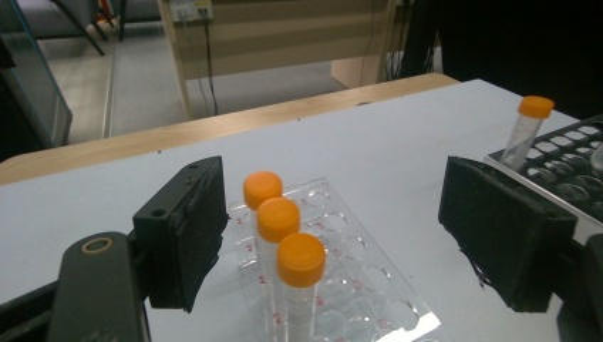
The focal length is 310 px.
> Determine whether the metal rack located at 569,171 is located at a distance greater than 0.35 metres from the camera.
no
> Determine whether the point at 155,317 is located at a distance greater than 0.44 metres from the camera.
no
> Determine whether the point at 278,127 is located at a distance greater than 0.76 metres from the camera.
no
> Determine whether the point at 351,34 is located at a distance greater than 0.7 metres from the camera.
yes
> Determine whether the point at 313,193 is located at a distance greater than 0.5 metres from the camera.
no
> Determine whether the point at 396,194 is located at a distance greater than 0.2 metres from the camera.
yes
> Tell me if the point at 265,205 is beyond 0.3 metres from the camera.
no
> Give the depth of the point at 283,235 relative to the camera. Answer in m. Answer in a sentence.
I'd estimate 0.142 metres.
